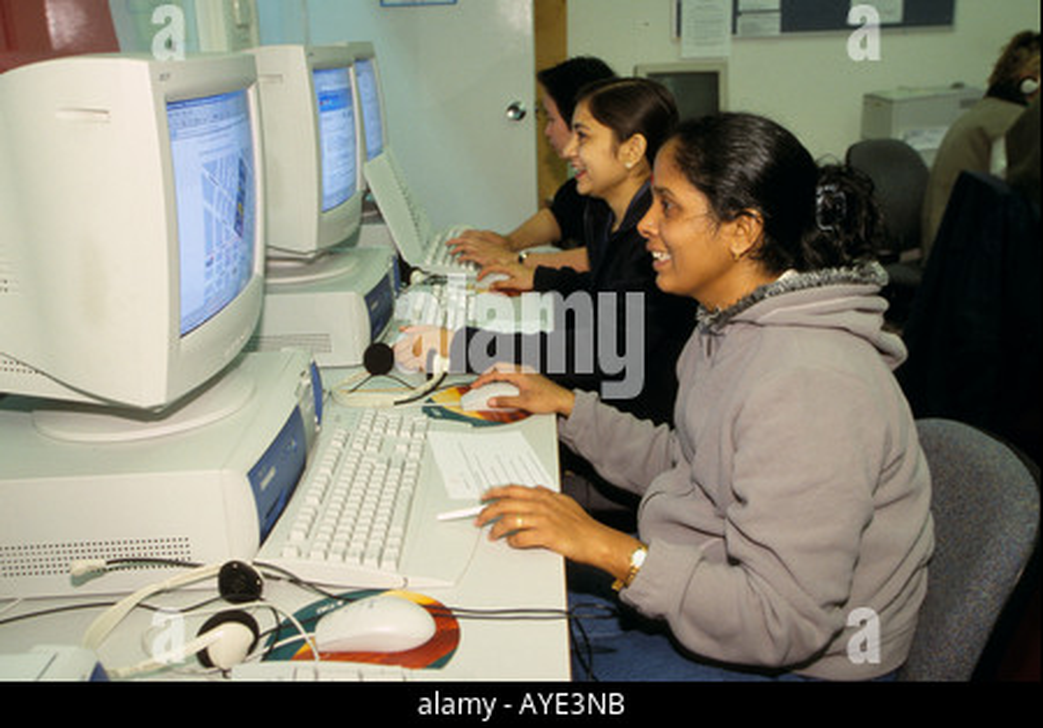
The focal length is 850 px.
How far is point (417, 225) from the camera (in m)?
2.154
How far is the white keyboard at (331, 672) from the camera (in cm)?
76.9
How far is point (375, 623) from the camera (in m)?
0.833
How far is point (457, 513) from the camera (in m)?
1.065
